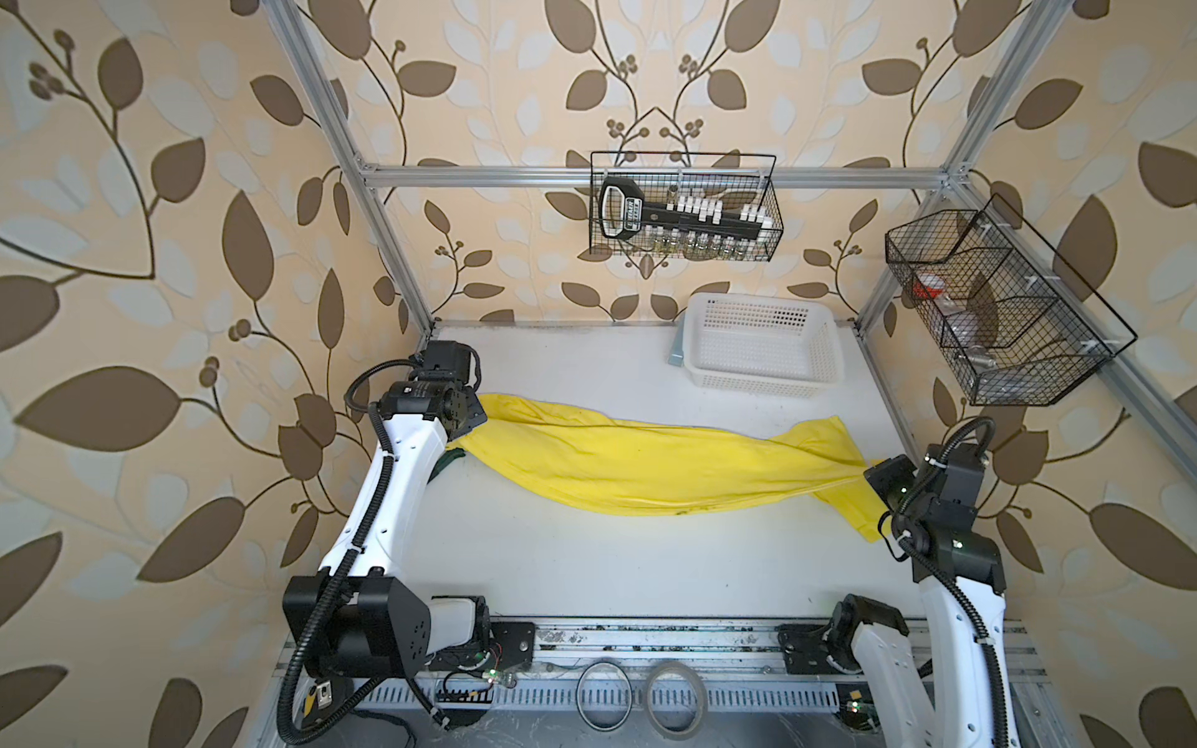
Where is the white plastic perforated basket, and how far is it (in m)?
(782, 348), 1.180 m
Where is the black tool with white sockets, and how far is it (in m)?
(624, 214), 0.872 m
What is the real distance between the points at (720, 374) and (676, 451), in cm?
20.5
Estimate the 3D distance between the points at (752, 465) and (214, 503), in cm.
87.7
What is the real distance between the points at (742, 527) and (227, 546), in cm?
80.6
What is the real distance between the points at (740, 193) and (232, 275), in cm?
88.6
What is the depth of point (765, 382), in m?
1.02
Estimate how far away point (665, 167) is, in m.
0.93
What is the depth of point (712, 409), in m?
1.06
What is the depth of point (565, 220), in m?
1.03
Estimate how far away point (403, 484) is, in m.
0.47
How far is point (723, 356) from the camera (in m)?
1.16
